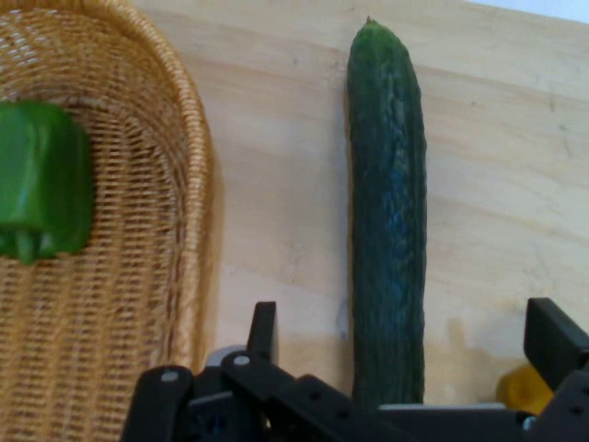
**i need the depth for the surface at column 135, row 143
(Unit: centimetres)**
Seen from the camera, the surface at column 135, row 143 lies at a depth of 35.1 centimetres.

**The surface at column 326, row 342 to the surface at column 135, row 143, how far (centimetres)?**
Going straight from the surface at column 326, row 342 to the surface at column 135, row 143 covers 17.1 centimetres.

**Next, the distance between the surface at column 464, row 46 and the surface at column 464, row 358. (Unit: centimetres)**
The Euclidean distance from the surface at column 464, row 46 to the surface at column 464, row 358 measures 17.7 centimetres.

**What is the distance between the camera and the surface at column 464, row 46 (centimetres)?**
The distance from the camera to the surface at column 464, row 46 is 32.6 centimetres.

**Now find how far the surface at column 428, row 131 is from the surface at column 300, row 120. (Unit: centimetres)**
The 3D distance between the surface at column 300, row 120 and the surface at column 428, row 131 comes to 7.6 centimetres.

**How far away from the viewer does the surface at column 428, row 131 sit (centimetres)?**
The estimated depth of the surface at column 428, row 131 from the camera is 31.9 centimetres.

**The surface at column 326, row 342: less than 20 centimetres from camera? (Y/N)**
N

